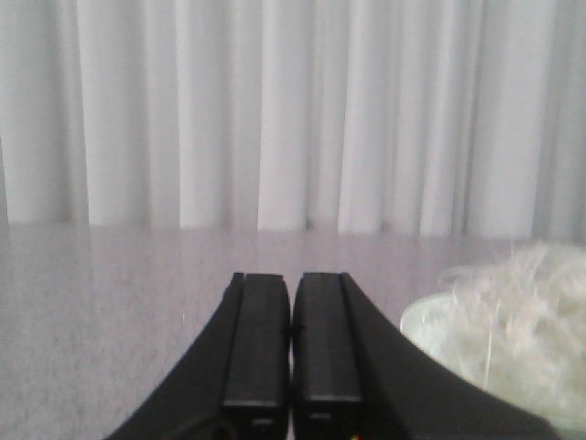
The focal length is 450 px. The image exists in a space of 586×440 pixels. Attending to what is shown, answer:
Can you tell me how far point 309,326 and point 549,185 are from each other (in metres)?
0.78

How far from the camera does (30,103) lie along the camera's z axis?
726 millimetres

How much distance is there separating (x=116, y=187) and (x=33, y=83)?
0.20 meters

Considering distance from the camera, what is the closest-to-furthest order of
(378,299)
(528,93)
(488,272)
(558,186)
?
(488,272), (378,299), (528,93), (558,186)

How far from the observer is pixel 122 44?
0.73 meters

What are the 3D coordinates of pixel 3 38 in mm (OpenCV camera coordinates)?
(-450, -248, 699)

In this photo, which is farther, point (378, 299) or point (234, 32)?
point (234, 32)

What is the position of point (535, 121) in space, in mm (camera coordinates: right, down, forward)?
(368, -119, 691)

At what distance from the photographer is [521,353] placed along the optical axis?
30.5cm

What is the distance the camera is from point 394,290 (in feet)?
1.68

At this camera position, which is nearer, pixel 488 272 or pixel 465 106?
pixel 488 272

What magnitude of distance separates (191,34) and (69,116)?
0.25 m

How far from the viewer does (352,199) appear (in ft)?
2.46

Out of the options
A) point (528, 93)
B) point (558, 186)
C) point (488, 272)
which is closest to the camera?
point (488, 272)

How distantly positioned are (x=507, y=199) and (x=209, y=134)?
1.626ft

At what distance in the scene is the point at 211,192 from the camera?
0.77 metres

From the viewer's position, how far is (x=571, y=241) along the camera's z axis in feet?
2.43

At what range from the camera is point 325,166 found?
775 mm

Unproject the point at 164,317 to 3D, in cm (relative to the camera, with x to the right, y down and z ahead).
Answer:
(-12.3, 11.2, 42.9)

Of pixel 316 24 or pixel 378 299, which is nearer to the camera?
pixel 378 299

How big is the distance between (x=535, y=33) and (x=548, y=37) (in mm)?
20

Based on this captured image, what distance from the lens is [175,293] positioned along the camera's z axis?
0.48 m

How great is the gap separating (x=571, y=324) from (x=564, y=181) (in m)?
0.51
